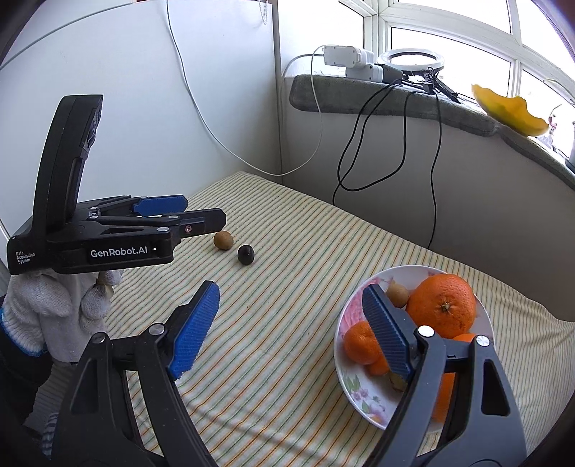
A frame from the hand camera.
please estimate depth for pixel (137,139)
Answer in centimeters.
Seen from the camera, pixel (137,139) lies at a depth of 26.8 centimeters.
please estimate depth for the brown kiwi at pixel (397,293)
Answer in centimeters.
Seen from the camera, the brown kiwi at pixel (397,293) lies at a depth of 18.4 centimeters.
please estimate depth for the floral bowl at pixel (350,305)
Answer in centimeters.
Seen from the camera, the floral bowl at pixel (350,305) lies at a depth of 18.6 centimeters.
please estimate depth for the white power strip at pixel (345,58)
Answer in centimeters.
Seen from the camera, the white power strip at pixel (345,58) lies at a depth of 33.8 centimeters.
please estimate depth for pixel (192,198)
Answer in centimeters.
Seen from the camera, pixel (192,198) lies at a depth of 38.8 centimeters.
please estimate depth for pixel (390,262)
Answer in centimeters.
Seen from the camera, pixel (390,262) lies at a depth of 25.8 centimeters.
